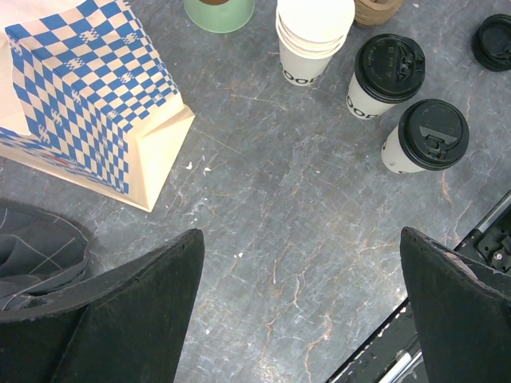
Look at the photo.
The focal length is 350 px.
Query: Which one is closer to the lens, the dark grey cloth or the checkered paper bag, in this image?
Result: the checkered paper bag
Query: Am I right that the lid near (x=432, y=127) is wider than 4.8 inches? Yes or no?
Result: no
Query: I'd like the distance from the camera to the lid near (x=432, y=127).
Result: 16.3 inches
